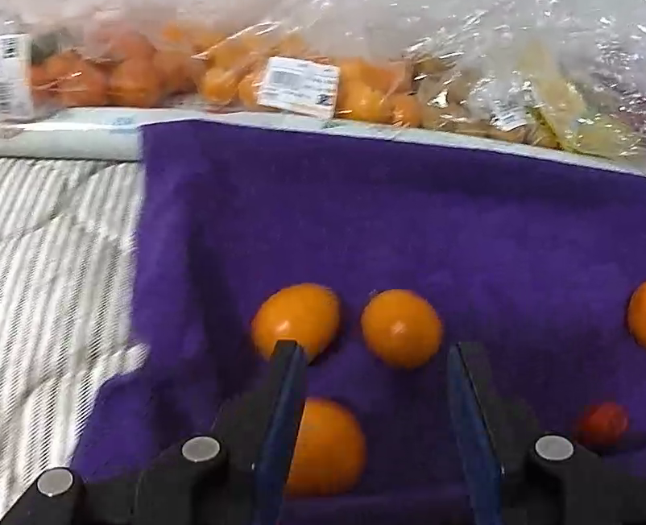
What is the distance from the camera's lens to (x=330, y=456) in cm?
16.3

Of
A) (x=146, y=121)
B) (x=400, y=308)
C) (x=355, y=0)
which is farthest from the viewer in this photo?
(x=355, y=0)

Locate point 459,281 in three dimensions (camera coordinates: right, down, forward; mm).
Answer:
(74, 11, 264)

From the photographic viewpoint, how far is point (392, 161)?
0.289 meters

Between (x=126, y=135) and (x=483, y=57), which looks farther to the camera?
(x=483, y=57)

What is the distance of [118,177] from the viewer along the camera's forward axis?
0.290 metres

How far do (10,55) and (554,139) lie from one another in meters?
0.376

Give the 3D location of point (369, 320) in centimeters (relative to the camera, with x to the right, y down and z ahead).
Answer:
(2.0, 2.5, 21.5)

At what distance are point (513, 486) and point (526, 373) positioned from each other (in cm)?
17.2

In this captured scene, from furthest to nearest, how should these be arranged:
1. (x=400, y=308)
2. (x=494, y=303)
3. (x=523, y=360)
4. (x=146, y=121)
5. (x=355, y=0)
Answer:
(x=355, y=0)
(x=146, y=121)
(x=494, y=303)
(x=523, y=360)
(x=400, y=308)

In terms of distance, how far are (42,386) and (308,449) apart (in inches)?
5.03

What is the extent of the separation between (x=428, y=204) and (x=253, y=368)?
15.1cm

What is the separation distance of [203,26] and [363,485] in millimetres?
331

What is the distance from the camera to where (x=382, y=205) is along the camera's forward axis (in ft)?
0.951

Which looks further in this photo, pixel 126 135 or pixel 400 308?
pixel 126 135

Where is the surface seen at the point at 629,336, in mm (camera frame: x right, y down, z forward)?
(178, 46, 249)

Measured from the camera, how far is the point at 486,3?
0.335m

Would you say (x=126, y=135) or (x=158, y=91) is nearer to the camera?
(x=126, y=135)

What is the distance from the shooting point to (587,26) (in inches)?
13.02

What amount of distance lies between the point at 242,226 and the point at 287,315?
73 millimetres

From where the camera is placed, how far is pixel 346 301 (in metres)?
0.246

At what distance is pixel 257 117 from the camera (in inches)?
11.49

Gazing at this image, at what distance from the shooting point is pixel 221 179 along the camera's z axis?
0.257 meters
